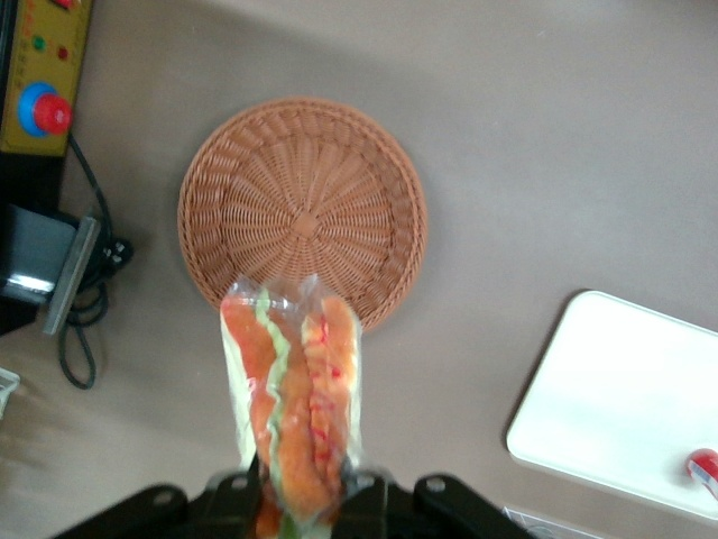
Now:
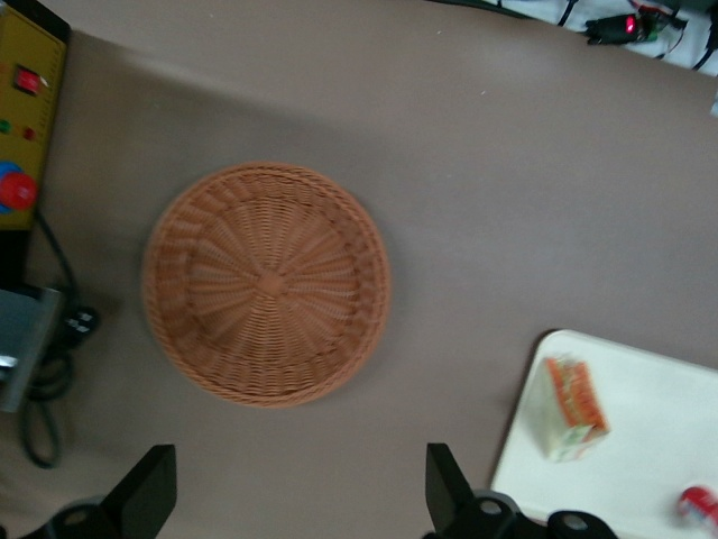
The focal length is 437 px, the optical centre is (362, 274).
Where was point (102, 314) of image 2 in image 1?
[135, 247]
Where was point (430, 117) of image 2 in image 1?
[481, 58]
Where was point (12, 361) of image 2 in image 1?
[50, 285]
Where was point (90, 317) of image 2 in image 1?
[123, 247]
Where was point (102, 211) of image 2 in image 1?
[136, 141]
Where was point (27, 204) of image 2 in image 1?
[62, 129]
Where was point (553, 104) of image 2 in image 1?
[615, 51]
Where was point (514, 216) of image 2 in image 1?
[558, 170]
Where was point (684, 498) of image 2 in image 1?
[690, 459]
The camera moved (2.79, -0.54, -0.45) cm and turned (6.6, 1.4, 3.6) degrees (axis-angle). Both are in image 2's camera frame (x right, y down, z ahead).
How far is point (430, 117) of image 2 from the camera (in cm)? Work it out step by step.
Same point in image 1: (481, 58)
Lens distortion: small
With the camera's turn undone = (481, 58) rotated by (-6.6, -1.4, -3.6) degrees = (453, 112)
Shift in x = 453 - 430 = 23 px
Pixels from centre = 453 - 362 = 91 px
Depth = (focal length * move right - pixels from centre * move ahead) / shift = (437 * 2.79 - 91 * (-0.45)) / 23 = (1219.23 - (-40.95)) / 23 = 1260.18 / 23 = 54.8 cm
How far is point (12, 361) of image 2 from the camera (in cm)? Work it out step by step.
Same point in image 1: (50, 285)
Lens distortion: small
With the camera's turn undone = (50, 285) rotated by (-6.6, -1.4, -3.6) degrees = (33, 357)
Shift in x = 33 - 12 = 21 px
Pixels from centre = 33 - 362 = -329 px
Depth = (focal length * move right - pixels from centre * move ahead) / shift = (437 * 2.79 - (-329) * (-0.45)) / 21 = (1219.23 - 148.05) / 21 = 1071.18 / 21 = 51.0 cm
